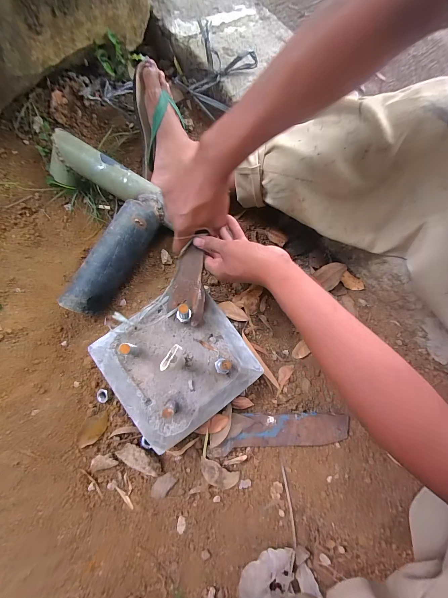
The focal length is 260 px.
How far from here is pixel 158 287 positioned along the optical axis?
51.2 centimetres

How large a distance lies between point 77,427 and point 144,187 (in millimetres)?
443

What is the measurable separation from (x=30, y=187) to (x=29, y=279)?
0.19m

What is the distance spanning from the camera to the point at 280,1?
2.472 feet

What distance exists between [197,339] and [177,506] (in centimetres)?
27.7

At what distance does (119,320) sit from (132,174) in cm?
26.9

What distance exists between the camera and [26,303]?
20.04 inches

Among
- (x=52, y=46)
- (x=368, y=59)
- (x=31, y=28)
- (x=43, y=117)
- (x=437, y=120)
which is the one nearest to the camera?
(x=368, y=59)

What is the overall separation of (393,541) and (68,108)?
37.97 inches

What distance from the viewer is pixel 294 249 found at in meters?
0.57

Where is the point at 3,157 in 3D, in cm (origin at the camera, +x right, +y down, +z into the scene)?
(-44.7, -28.6, 53.3)

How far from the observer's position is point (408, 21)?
225 mm

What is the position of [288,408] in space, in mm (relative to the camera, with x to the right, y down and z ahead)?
(115, 194, 465)

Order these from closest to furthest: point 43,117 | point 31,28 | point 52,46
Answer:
point 31,28 < point 52,46 < point 43,117

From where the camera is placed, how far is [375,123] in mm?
373

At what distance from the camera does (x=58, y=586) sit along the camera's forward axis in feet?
1.40

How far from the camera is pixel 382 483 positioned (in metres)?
0.44

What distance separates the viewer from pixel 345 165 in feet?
1.30

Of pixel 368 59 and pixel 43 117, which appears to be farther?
pixel 43 117

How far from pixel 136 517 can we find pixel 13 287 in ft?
1.55

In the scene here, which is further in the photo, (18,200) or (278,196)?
(18,200)

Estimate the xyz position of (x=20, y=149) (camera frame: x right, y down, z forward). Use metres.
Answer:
(-0.418, -0.305, 0.539)

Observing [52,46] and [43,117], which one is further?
[43,117]
